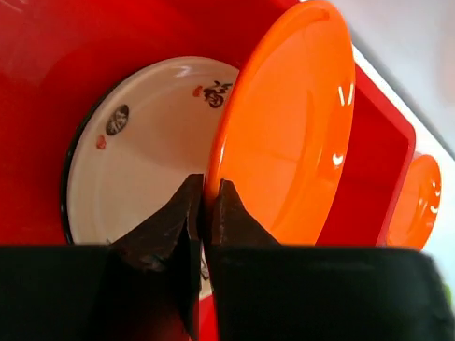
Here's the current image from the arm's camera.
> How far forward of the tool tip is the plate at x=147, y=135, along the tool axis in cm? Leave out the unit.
4.9
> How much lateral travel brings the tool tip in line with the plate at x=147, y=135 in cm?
left: 3.7
